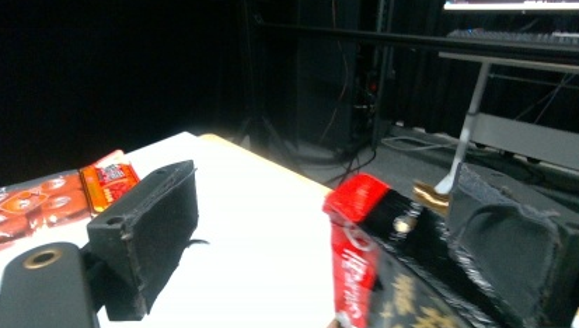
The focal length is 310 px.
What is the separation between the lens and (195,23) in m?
1.374

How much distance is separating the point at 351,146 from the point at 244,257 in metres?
1.486

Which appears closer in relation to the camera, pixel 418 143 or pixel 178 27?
pixel 178 27

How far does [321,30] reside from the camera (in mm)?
1192

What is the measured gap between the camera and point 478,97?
141.3 centimetres

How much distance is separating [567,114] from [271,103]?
4.754ft

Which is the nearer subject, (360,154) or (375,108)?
(375,108)

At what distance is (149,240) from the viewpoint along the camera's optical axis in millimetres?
70

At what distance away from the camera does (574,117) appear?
141.3 centimetres

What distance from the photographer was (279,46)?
4.926 ft

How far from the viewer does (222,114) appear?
1660 mm

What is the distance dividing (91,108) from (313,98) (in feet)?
3.292

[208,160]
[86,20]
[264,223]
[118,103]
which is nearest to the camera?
[264,223]

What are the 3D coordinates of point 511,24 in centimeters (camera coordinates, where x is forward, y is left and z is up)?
(130.8, -96.1, 60.6)

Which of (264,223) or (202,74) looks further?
(202,74)

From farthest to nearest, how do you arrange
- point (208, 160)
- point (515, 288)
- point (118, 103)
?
point (118, 103)
point (208, 160)
point (515, 288)

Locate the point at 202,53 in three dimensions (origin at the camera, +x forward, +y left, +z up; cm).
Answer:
(145.2, 41.6, 52.6)

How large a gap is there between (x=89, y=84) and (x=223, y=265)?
1.074m

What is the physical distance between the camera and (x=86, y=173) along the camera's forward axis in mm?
570

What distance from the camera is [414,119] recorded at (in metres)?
2.175

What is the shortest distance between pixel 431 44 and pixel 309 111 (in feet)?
2.603

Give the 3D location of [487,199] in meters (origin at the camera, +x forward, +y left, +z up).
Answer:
(0.077, -0.050, -0.009)

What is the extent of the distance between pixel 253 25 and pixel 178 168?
1.563m
